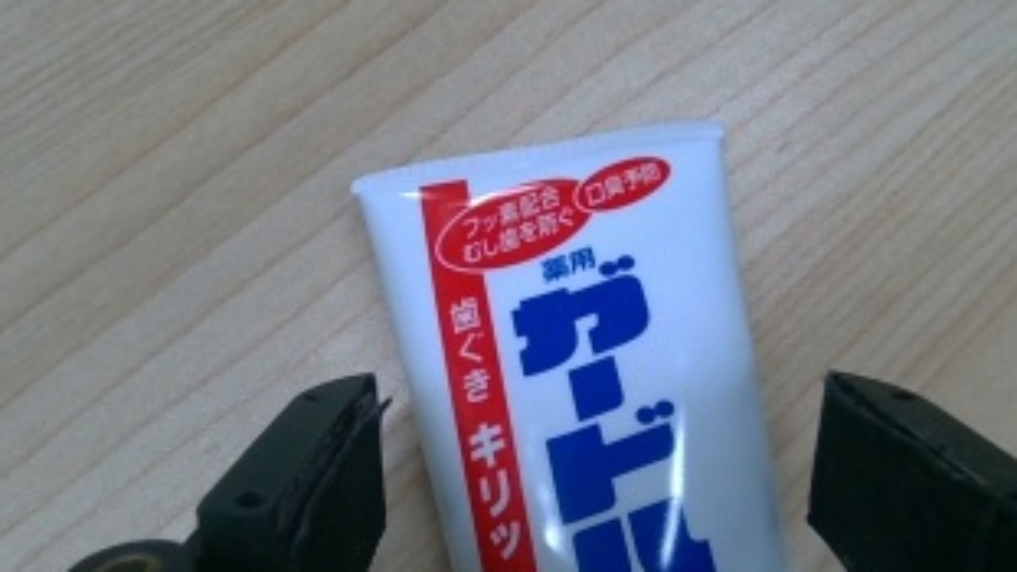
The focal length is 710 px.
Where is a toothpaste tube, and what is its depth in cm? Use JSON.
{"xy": [554, 246], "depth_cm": 10.7}
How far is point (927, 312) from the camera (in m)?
0.122
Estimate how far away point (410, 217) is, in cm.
10.9
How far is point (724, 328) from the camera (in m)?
0.105
